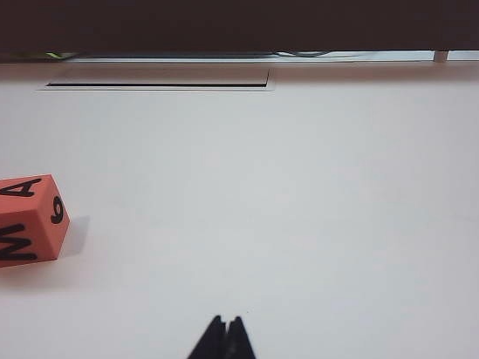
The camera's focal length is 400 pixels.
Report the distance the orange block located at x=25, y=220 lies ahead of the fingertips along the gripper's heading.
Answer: Roughly 16.5 cm.
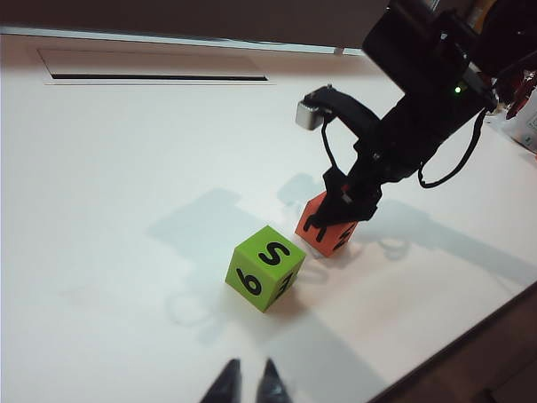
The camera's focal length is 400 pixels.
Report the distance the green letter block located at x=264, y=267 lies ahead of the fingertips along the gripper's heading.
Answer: Roughly 21.9 cm.
